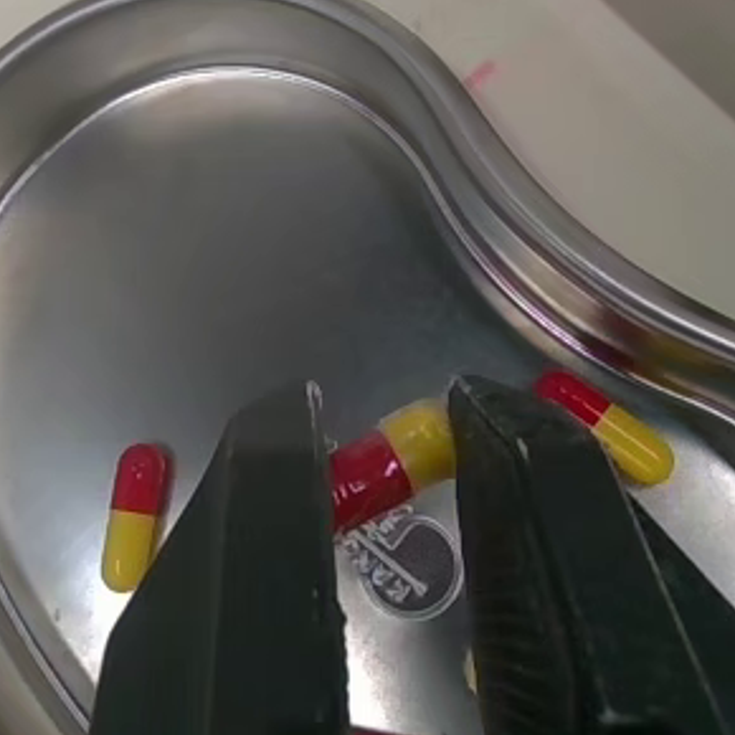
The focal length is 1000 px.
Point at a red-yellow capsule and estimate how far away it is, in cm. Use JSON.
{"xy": [138, 505], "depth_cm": 15.6}
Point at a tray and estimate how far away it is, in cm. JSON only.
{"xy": [216, 188], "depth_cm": 16.4}
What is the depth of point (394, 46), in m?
0.153
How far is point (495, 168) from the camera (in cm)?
14.5
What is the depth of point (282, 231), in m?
0.161
